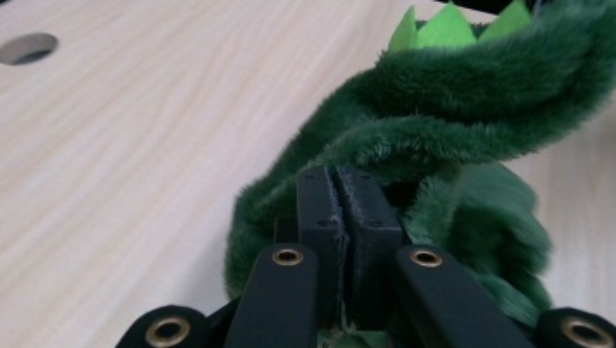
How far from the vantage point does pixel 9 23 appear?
0.34m

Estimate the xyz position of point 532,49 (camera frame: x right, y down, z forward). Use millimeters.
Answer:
(56, -32, 95)

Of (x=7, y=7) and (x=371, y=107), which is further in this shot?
(x=7, y=7)

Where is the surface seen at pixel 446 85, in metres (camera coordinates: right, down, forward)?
(0.038, -0.025, 0.105)

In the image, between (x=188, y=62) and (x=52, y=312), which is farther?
(x=188, y=62)

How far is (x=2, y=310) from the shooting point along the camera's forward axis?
182mm

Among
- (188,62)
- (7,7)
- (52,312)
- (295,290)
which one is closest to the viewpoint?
(295,290)

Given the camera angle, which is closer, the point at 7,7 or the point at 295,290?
the point at 295,290

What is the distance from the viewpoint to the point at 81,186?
9.11 inches

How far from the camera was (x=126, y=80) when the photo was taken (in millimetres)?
299

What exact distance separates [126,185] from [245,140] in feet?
0.27

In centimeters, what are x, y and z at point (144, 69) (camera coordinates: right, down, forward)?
(-13.6, -8.7, 30.8)

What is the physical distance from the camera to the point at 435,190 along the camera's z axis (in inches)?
3.87

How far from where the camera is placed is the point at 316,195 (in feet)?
0.29

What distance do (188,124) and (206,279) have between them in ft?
0.40

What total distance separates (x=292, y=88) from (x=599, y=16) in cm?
22.7

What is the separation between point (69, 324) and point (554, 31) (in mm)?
226

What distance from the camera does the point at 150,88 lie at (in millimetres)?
293

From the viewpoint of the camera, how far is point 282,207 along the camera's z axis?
101 millimetres

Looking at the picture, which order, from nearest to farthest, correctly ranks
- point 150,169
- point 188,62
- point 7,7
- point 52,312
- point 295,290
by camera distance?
point 295,290
point 52,312
point 150,169
point 188,62
point 7,7

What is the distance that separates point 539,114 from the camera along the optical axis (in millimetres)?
100

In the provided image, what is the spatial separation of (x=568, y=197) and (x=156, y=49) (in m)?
0.34

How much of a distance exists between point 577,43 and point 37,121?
12.38 inches
